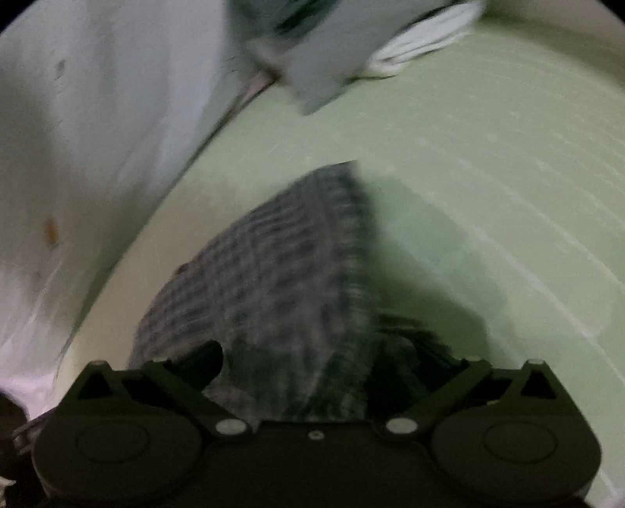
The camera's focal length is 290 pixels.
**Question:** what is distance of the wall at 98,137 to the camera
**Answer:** 30.0 cm

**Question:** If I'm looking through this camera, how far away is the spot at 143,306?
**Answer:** 34.6 cm

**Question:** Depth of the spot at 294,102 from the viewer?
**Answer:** 37.4 cm

